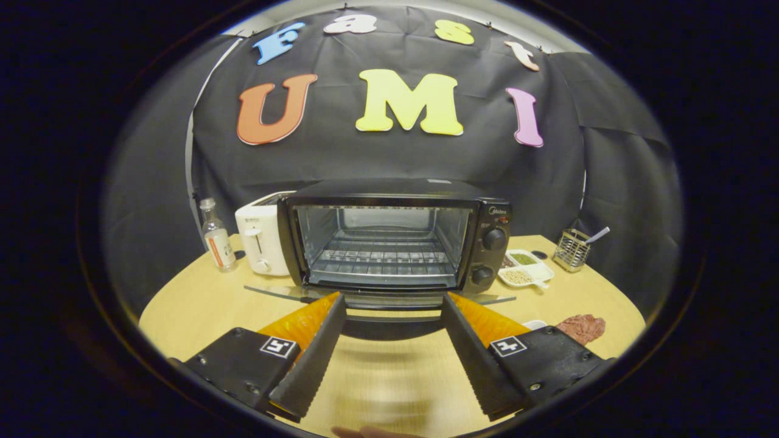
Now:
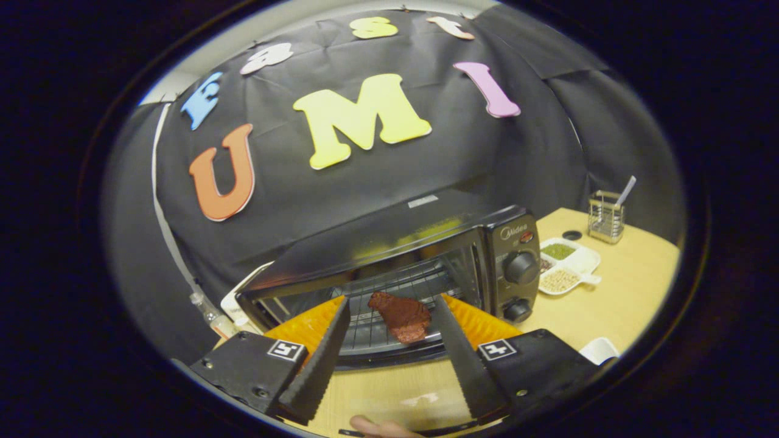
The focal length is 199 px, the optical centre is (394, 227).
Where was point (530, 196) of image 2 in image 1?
[520, 217]
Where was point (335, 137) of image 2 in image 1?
[384, 111]
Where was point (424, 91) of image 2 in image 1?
[471, 101]
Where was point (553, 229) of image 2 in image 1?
[526, 245]
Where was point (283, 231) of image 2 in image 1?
[306, 172]
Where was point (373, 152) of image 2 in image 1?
[409, 133]
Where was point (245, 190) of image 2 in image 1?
[288, 126]
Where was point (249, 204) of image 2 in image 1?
[286, 138]
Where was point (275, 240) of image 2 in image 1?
[294, 177]
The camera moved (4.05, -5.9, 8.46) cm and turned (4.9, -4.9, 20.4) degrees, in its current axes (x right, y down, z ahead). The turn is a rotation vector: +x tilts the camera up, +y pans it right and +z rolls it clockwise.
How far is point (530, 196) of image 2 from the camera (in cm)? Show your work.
Same point in image 1: (520, 217)
Lens distortion: too large to triangulate
Estimated depth ~ 54.4 cm
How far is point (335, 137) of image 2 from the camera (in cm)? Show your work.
Same point in image 1: (384, 111)
Lens distortion: too large to triangulate
Estimated depth ~ 45.6 cm
